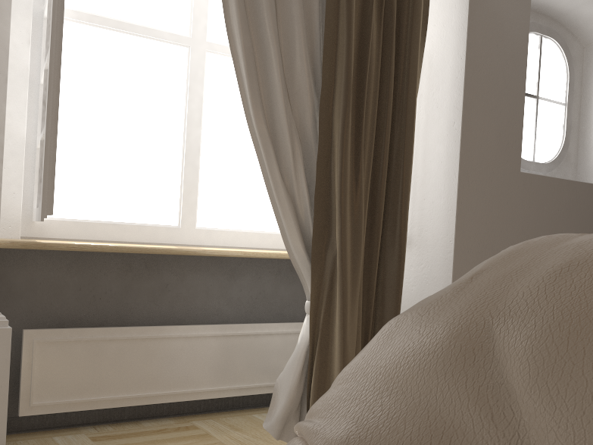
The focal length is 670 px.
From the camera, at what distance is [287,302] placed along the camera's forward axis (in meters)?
3.52

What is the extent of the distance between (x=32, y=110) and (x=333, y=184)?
1.35 meters

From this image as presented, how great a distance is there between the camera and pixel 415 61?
9.46 ft

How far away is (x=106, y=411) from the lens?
298 cm

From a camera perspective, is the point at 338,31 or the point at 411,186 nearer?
the point at 338,31

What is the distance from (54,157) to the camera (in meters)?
2.32

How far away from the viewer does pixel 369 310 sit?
2.85m

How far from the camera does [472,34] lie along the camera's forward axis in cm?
296

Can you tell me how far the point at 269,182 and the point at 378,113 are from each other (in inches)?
23.1

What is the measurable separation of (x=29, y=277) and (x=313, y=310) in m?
1.20

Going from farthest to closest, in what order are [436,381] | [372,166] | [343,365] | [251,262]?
[251,262] > [372,166] > [343,365] > [436,381]

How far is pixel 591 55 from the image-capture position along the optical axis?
12.4 feet

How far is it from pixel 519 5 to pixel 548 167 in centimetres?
93

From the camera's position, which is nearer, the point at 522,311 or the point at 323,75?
the point at 522,311

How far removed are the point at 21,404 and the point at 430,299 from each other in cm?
257

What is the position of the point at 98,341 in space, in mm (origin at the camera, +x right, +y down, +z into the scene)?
(-845, 508, 2856)

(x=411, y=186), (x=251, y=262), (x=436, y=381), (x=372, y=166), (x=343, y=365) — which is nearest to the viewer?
(x=436, y=381)

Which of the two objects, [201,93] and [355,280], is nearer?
[355,280]

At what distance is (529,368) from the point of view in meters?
0.37

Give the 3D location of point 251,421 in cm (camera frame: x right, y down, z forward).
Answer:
(-21, 94, 312)

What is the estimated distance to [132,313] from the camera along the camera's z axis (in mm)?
3052

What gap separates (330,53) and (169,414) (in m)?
1.80

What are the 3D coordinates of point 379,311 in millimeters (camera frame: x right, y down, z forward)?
(351, 377, 2841)
